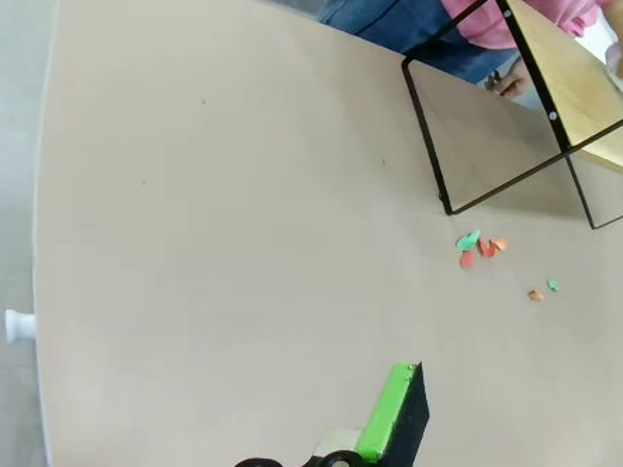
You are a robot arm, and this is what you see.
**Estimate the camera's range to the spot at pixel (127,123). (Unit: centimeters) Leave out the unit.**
40.6

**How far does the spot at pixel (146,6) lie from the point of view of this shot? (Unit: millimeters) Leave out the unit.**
467

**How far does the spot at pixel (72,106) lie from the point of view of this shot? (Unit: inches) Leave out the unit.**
14.6

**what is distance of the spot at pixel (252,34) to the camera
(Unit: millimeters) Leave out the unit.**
549

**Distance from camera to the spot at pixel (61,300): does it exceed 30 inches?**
no

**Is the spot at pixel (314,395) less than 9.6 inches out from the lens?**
no

